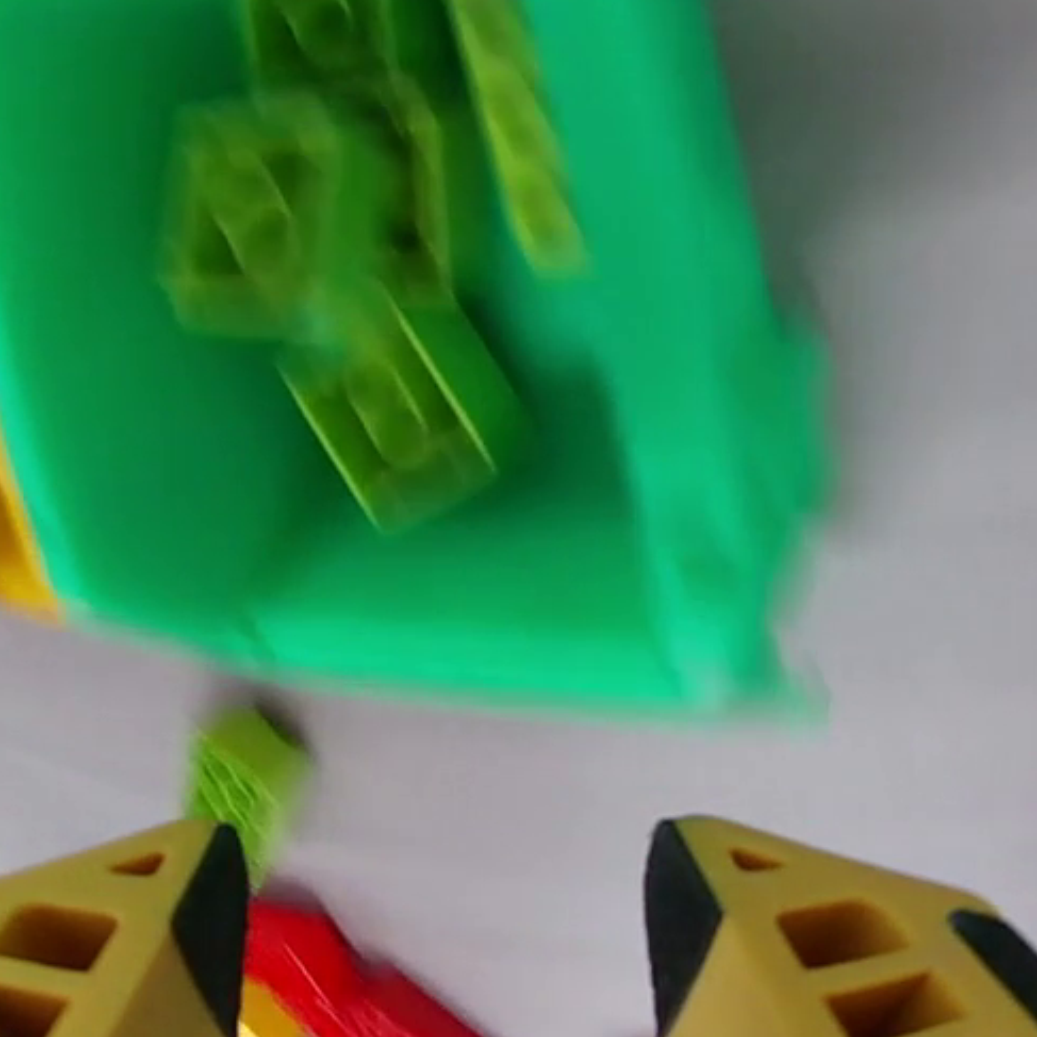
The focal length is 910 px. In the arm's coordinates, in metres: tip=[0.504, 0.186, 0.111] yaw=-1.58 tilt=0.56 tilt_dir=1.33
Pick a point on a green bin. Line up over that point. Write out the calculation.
Green bin: at (41, 294)
Going straight down, the gripper lands at: (646, 651)
Gap right in the picture: about -0.098 m
Gap up in the picture: about 0.050 m
Picture right, in the arm's axes = (cos(yaw), sin(yaw)) = (cos(-1.58), sin(-1.58)) = (-0.009, -1.000)
Picture up, in the arm's axes = (-sin(yaw), cos(yaw)) = (1.000, -0.009)
Move = gap right * picture right + gap up * picture up = -0.098 * (-0.009, -1.000) + 0.050 * (1.000, -0.009) = (0.051, 0.098) m
Goal = tip + move = (0.504, 0.186) + (0.051, 0.098) = (0.555, 0.284) m
Length of the move = sqrt(0.051^2 + 0.098^2) = 0.110 m
Lined up already (within 0.02 m)? 0.110 >= 0.02, so no
